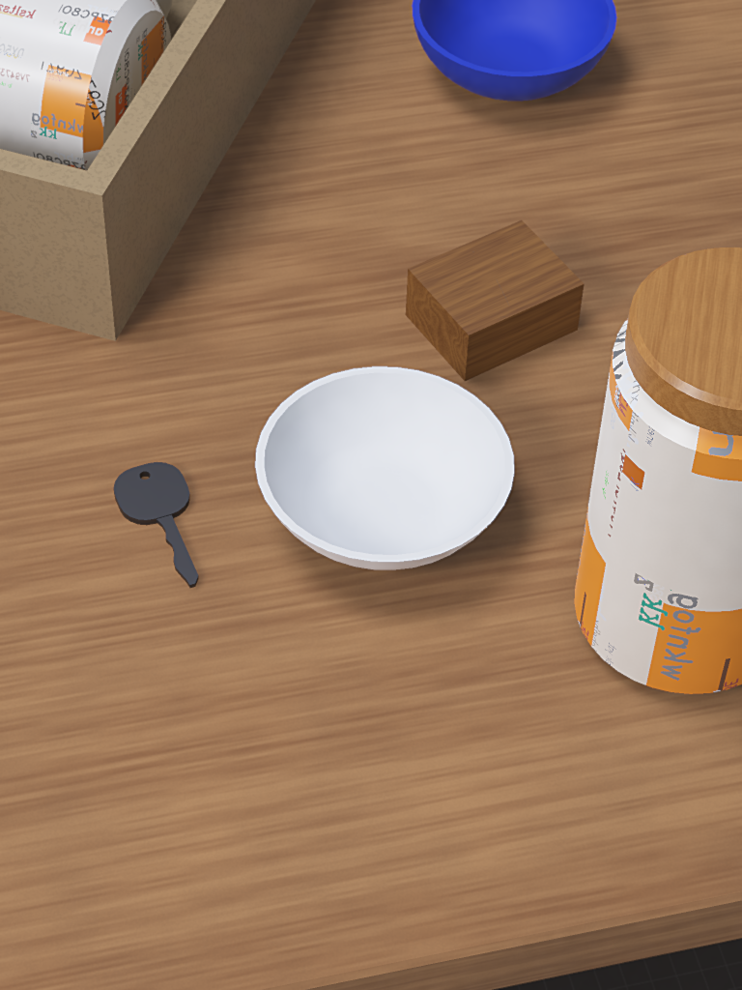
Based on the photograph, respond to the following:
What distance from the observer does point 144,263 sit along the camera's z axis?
84.4cm

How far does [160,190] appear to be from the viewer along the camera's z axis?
0.84 metres

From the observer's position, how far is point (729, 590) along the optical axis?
0.68 meters

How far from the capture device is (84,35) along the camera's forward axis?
0.83m

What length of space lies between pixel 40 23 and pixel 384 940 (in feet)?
1.25

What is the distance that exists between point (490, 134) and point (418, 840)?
350 millimetres

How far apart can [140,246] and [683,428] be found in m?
0.28

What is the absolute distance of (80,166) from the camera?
2.763ft

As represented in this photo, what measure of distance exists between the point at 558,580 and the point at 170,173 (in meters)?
0.23

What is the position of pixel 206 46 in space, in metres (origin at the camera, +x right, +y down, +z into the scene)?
(-0.065, -0.176, 0.846)

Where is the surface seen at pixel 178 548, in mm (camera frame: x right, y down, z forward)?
(-69, 19, 766)

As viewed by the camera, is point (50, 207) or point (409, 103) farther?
point (409, 103)

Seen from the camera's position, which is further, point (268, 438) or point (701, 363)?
point (268, 438)

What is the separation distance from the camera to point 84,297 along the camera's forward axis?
82.2cm

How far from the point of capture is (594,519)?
27.71 inches

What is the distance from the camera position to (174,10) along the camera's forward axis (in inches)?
38.00
